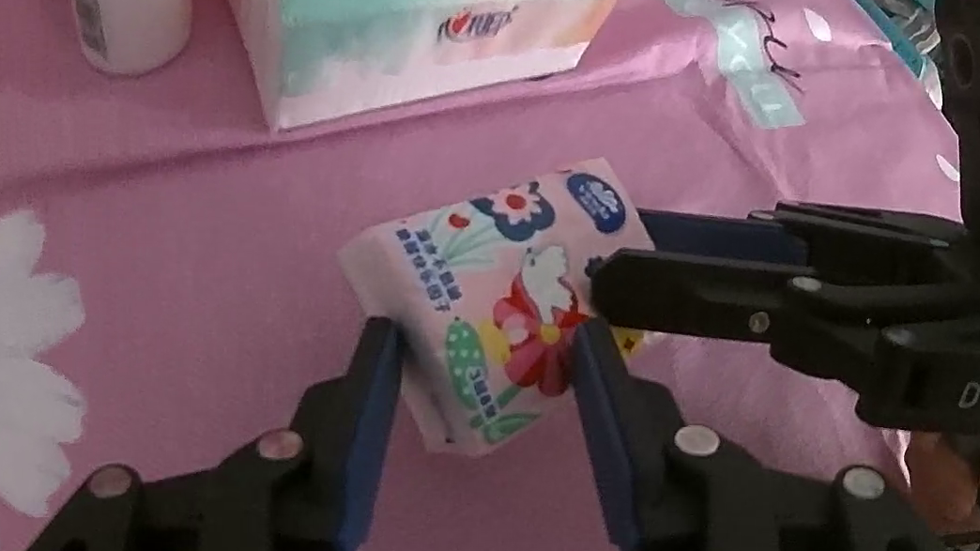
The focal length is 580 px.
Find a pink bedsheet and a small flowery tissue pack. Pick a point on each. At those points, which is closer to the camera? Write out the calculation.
Pink bedsheet: at (133, 203), depth ≈ 14.8 cm
Small flowery tissue pack: at (499, 315), depth ≈ 11.8 cm
Compare the depths: 11.8 < 14.8
Closer to the camera: small flowery tissue pack
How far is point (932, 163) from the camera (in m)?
0.335
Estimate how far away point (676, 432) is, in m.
0.080
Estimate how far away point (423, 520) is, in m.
0.131
